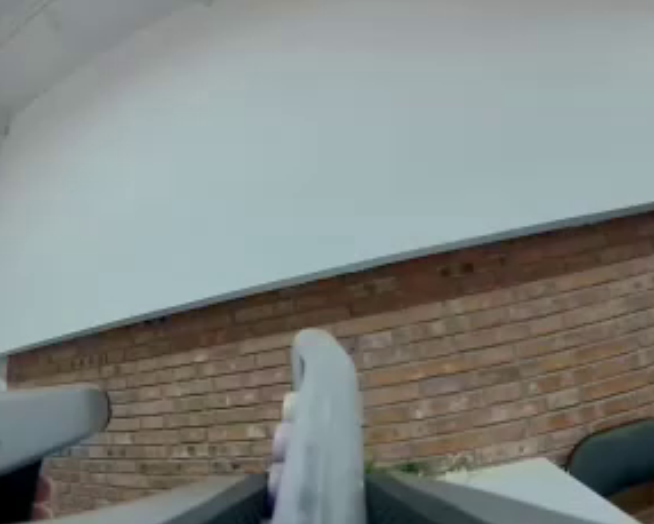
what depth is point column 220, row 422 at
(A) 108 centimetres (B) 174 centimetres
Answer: (A)
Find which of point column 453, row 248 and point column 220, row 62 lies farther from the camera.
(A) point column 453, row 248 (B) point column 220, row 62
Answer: (B)
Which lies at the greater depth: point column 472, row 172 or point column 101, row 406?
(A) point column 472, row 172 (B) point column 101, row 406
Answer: (A)
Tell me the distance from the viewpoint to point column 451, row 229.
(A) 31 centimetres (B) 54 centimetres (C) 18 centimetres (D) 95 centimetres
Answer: (D)
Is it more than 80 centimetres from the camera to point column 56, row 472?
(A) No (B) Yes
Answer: (B)
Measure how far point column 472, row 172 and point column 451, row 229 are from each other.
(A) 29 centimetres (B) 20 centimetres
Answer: (B)
